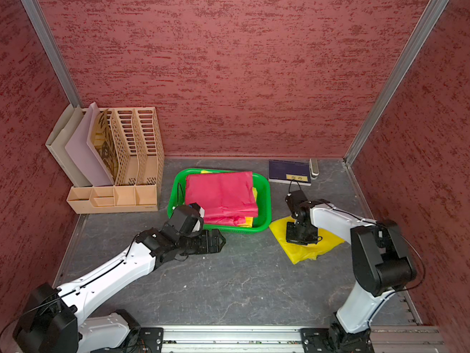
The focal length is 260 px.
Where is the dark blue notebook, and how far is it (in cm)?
(286, 172), 116.2 cm
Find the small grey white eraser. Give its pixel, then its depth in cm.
(313, 175), 114.2 cm
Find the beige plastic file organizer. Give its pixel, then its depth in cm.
(136, 161), 118.0 cm
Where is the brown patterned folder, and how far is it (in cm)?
(104, 139), 101.4 cm
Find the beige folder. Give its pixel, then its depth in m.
(56, 143), 0.855 m
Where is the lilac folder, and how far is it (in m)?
(81, 149), 0.919 m
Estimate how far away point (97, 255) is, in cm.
91.8
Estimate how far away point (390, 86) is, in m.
0.962
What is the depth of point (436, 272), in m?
0.783
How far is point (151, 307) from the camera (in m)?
0.817
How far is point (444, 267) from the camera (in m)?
0.757
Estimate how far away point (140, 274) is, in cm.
53.8
